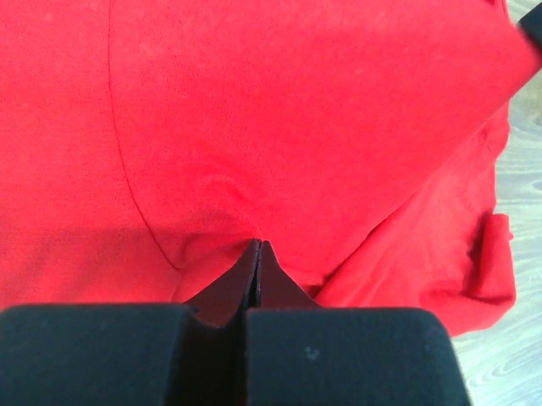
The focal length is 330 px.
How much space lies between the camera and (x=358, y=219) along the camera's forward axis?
7.49 inches

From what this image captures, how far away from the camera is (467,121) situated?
0.573 feet

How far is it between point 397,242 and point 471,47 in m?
0.12

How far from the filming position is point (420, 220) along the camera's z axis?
24.0 centimetres

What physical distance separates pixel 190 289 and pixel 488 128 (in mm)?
251

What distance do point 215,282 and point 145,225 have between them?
71 millimetres

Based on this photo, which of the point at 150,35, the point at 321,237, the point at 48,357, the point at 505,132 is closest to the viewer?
the point at 48,357

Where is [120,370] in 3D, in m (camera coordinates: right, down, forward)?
(-0.014, 0.015, 0.029)

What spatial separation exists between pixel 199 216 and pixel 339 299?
10.0cm

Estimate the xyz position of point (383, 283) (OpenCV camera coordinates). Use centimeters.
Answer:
(7.6, 5.3, 22.8)

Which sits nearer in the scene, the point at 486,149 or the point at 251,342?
the point at 251,342

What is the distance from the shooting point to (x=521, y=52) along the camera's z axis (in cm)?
14.9

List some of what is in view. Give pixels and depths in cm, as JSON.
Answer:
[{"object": "red cloth", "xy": [254, 127], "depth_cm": 15.5}]

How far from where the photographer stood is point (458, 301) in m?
0.25

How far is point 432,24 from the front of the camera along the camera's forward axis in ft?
0.52

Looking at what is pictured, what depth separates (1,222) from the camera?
131 mm

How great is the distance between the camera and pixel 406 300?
23.8cm

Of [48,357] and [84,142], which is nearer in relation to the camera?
[48,357]
